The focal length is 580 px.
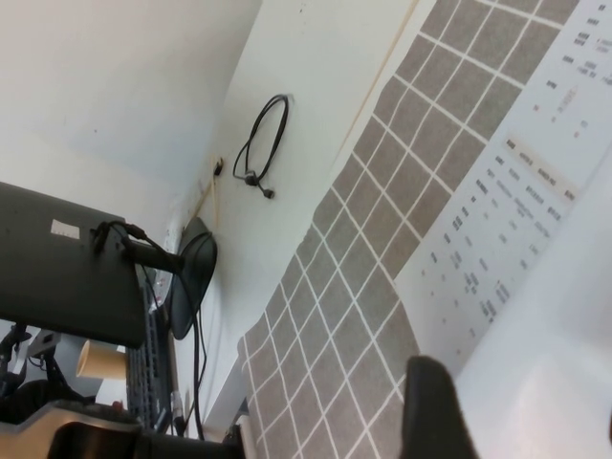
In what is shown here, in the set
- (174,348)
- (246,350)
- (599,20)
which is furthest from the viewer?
(174,348)

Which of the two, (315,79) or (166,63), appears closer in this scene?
(315,79)

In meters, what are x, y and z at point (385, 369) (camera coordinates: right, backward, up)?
(0.057, -0.405, -0.089)

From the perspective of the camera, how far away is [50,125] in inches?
44.98

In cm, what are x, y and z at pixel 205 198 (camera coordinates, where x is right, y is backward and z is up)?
(-18.1, -105.9, 8.0)

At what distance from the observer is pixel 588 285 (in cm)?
25.9

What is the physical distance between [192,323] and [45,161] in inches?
21.51

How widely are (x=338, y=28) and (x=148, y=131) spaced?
24.47 inches

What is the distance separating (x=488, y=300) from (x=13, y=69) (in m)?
1.03

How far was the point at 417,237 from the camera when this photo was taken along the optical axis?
0.42 meters

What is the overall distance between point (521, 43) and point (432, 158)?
0.10 m

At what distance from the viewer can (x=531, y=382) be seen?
278 mm

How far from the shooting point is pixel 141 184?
126.4 cm

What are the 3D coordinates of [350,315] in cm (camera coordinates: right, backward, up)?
(3.8, -47.1, -5.9)

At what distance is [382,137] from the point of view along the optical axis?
507mm

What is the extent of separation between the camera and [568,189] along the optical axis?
0.30m

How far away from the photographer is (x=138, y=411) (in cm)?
91.7

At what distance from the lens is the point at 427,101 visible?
45.6cm

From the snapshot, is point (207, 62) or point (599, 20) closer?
point (599, 20)

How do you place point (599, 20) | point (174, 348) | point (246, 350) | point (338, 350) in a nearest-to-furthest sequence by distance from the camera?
point (599, 20)
point (338, 350)
point (246, 350)
point (174, 348)

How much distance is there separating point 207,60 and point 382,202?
31.25 inches

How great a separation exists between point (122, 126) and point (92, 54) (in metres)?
0.15

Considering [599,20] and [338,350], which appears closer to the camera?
[599,20]
